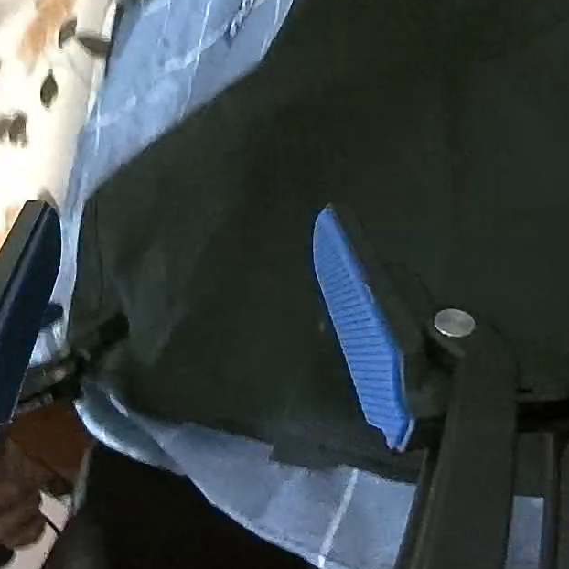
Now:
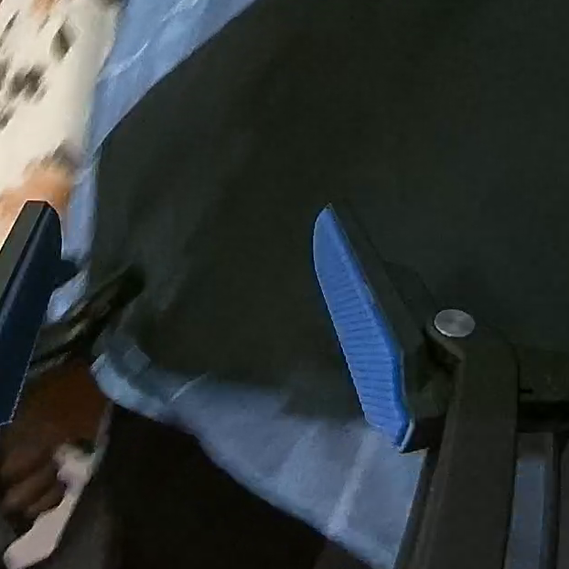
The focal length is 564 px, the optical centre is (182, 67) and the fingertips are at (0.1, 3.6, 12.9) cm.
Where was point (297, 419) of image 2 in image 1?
[283, 464]
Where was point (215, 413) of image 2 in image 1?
[202, 456]
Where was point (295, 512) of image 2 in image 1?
[283, 546]
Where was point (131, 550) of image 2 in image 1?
out of view
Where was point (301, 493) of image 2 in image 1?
[288, 530]
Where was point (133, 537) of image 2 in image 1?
out of view
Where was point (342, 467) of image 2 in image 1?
[328, 506]
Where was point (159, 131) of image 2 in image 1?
[148, 187]
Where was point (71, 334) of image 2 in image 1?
[57, 375]
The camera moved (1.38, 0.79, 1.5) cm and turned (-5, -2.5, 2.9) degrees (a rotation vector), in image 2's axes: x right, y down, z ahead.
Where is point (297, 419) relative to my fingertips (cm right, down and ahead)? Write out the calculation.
In image 1: (283, 464)
Lens distortion: too large to triangulate
Estimated depth: about 18.3 cm
Right of the camera: about 4.4 cm
Down from the camera: about 13.6 cm
Offset = (right, down, depth) - fingertips = (4.4, 13.6, 18.3) - (0.1, 3.6, 12.9) = (4.3, 10.0, 5.4) cm
Would closing now pinch that exact spot? no
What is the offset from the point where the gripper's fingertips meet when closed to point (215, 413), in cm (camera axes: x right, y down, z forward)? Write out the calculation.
In image 1: (202, 456)
Lens distortion: too large to triangulate
Estimated depth: about 22.0 cm
Right of the camera: about 1.5 cm
Down from the camera: about 15.6 cm
Offset = (right, down, depth) - fingertips = (1.5, 15.6, 22.0) - (0.1, 3.6, 12.9) = (1.4, 12.0, 9.1) cm
Would closing now pinch that exact spot? no
